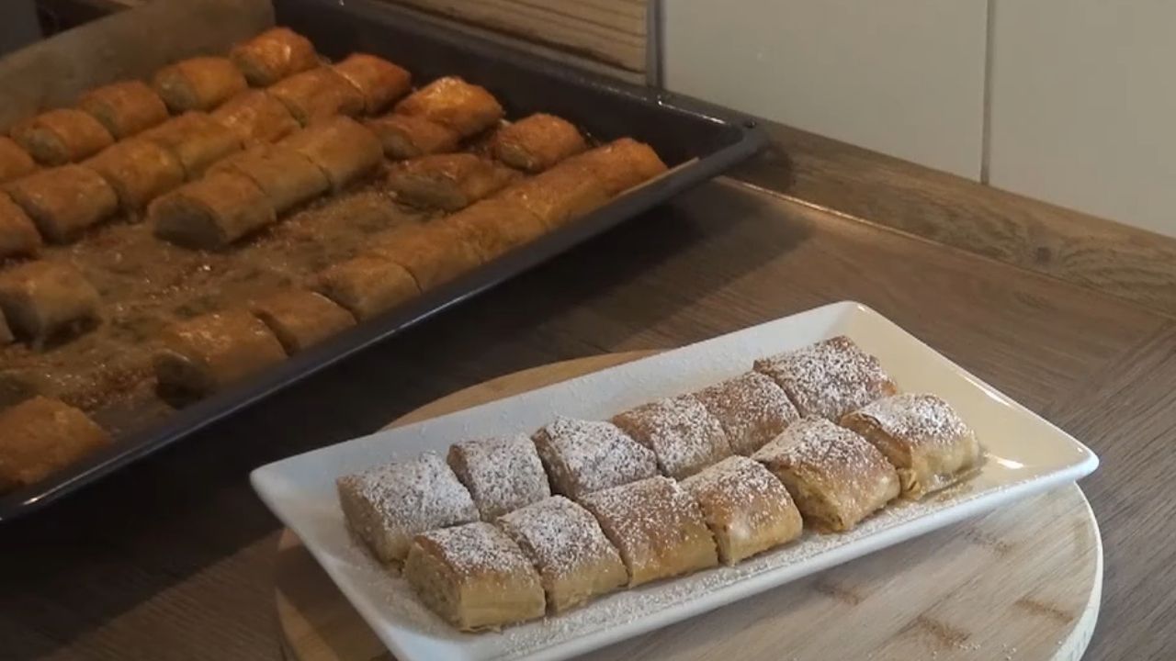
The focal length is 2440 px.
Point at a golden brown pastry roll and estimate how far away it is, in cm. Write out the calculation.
Location: (831, 473)
Edge pixels: (772, 442), (885, 503)
Size in the image = sqrt((885 - 772)^2 + (503 - 442)^2) = 128 px
Physical size: about 5.0 cm
Depth = focal length * physical size / size in the image = 2440 * 5.0 / 128 = 95.3 cm
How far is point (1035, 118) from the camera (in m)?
1.17
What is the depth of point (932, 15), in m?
1.18
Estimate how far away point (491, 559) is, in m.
0.90
